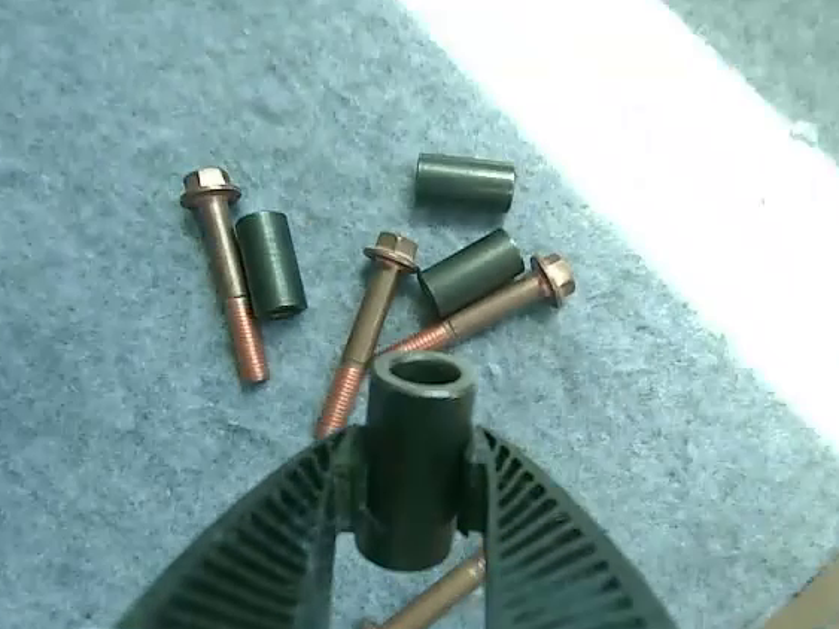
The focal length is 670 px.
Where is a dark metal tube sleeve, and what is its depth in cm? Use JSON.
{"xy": [419, 428], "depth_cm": 11.5}
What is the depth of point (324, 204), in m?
0.245
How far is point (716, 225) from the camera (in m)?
0.253
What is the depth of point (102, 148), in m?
0.243
